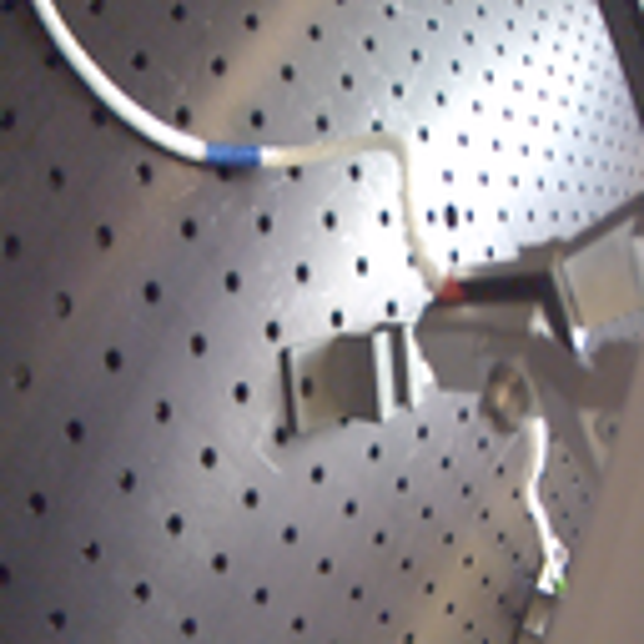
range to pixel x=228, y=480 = 215 millimeters
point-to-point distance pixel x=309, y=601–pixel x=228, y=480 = 64 millimeters
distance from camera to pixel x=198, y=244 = 208 millimeters
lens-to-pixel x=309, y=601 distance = 239 millimeters
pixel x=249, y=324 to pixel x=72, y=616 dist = 115 millimeters
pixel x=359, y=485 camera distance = 257 millimeters
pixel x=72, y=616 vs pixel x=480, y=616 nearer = pixel x=72, y=616
